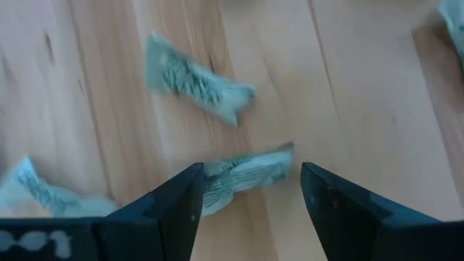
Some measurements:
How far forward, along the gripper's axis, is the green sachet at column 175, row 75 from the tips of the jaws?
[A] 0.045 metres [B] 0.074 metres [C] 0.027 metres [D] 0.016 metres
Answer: [D]
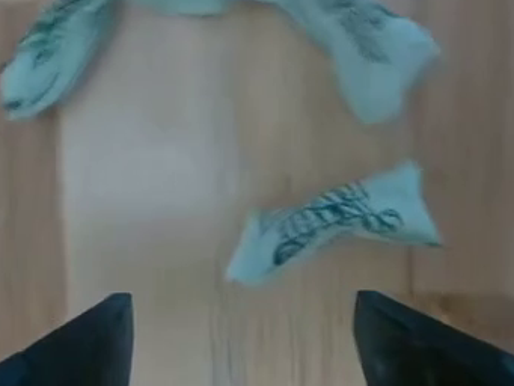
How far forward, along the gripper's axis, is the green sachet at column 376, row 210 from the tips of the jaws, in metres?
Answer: 0.021 metres
